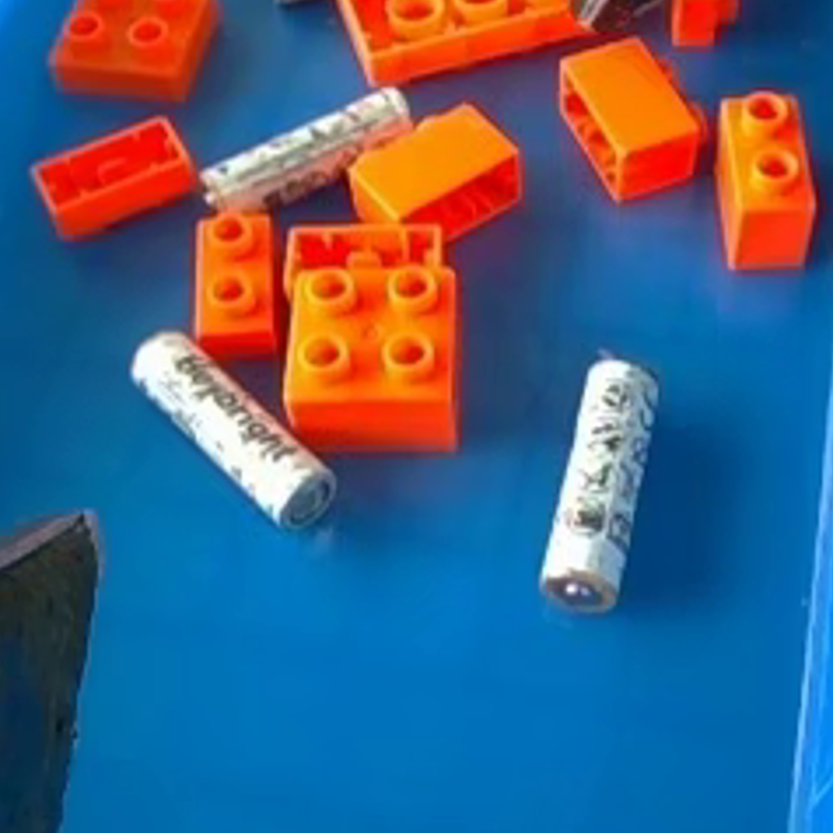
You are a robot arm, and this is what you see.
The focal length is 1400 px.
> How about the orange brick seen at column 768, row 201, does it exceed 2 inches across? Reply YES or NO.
NO
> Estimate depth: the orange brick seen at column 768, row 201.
It's about 10.2 inches away.
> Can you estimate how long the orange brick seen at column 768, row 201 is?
It's 1.3 inches long.
